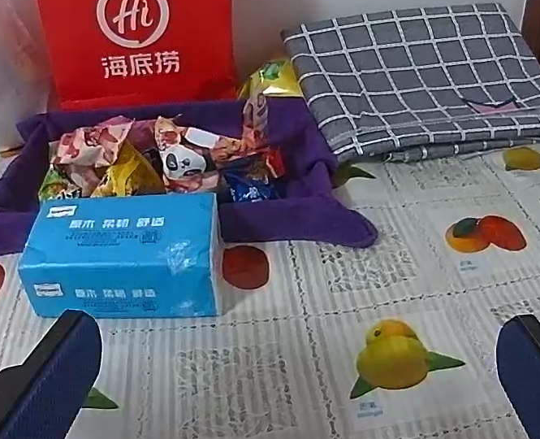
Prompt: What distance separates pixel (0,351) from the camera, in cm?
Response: Looks like 35.1 centimetres.

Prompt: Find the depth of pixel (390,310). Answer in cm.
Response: 38.1 centimetres.

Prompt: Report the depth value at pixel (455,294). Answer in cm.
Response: Approximately 38.9 centimetres.

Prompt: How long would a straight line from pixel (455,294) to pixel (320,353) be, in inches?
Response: Around 4.9 inches.

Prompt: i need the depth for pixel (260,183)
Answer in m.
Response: The depth is 0.466 metres.

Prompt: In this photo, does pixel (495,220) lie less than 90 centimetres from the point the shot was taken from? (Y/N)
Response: Y

